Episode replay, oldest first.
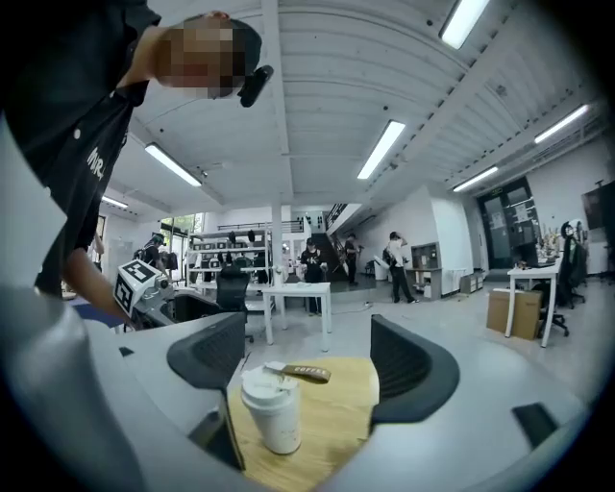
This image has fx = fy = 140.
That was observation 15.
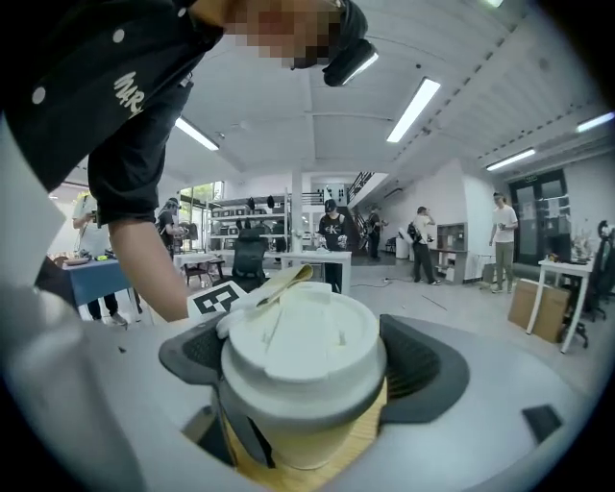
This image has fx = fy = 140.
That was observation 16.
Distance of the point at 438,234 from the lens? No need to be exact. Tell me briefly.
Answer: The point at 438,234 sits about 2.8 m away.
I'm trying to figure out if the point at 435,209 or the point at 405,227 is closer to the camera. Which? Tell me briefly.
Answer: The point at 435,209, it seems.
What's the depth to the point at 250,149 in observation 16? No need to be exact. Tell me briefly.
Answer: Close to 2.8 m.
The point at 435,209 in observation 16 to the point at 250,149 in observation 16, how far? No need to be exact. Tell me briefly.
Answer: About 4.7 m apart.
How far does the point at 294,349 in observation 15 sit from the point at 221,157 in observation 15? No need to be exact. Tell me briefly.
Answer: Just about 3.2 m.
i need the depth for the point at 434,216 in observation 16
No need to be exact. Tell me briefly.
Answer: The depth is 3.0 m.
